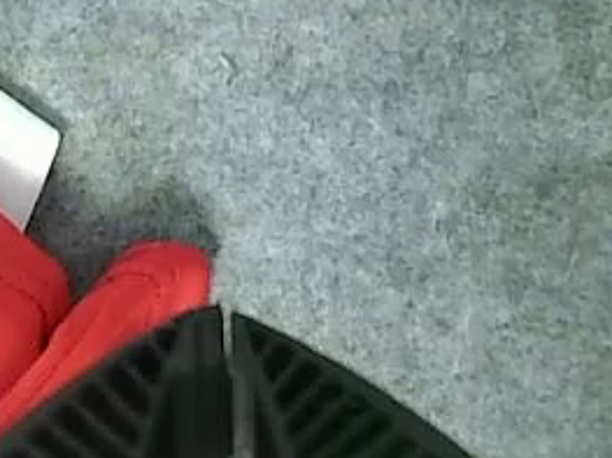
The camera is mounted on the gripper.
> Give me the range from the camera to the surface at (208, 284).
23.4 centimeters
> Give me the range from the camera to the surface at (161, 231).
23.7 centimeters
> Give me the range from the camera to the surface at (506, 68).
22.6 centimeters
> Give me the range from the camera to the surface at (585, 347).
24.5 centimeters
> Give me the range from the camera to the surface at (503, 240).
23.8 centimeters
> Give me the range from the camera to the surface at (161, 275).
21.8 centimeters
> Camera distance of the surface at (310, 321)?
24.3 centimeters
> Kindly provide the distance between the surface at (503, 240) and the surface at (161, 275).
7.7 centimeters
